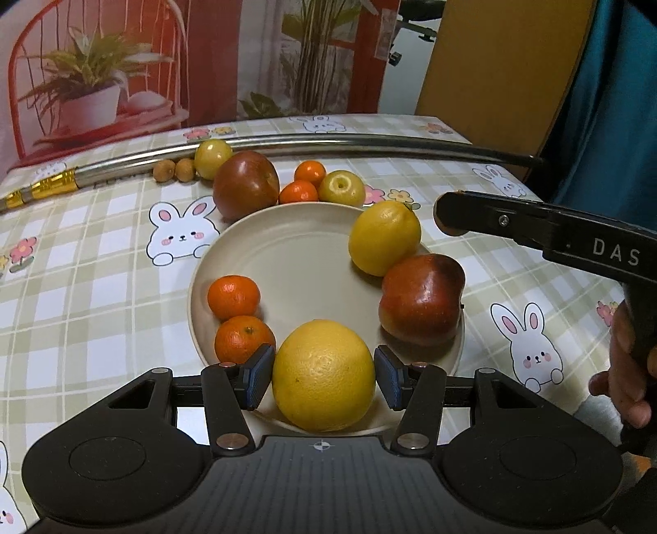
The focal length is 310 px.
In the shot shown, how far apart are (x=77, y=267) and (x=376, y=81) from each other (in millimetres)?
797

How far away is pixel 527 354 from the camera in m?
0.226

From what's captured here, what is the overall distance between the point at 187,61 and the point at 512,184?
682 millimetres

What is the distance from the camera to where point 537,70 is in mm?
410

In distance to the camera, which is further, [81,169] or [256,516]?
[81,169]

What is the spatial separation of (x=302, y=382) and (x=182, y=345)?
114mm

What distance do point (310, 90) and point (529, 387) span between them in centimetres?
74.2

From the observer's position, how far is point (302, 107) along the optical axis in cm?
68.2

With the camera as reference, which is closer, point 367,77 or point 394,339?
point 394,339

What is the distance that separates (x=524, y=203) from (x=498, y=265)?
215mm

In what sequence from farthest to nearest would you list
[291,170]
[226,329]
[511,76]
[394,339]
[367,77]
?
[367,77] > [511,76] > [291,170] > [394,339] > [226,329]

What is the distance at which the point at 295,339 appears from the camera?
5.53 inches

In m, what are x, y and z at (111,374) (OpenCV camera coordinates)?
(-0.147, 0.068, 0.171)

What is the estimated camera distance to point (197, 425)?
16.2 cm

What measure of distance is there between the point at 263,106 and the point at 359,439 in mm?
746

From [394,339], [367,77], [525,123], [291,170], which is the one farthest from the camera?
[367,77]

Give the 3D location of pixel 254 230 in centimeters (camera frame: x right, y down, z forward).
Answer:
(-5.6, -4.0, 25.3)

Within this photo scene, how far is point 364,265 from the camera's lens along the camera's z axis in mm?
238

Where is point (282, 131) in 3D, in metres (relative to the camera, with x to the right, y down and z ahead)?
(-0.060, -0.229, 0.439)

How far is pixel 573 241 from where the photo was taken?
0.289 feet

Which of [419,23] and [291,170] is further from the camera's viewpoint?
[419,23]

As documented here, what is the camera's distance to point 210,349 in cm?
18.0

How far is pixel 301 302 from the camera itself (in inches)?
9.11
